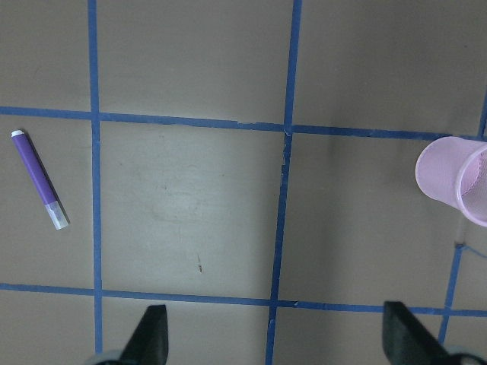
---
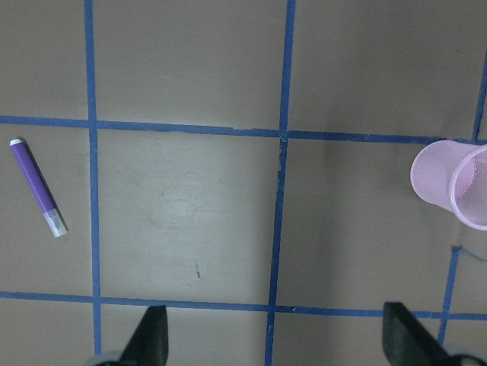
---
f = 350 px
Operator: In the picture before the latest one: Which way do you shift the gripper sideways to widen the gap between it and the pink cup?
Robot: left
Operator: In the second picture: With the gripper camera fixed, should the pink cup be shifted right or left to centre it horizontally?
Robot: left
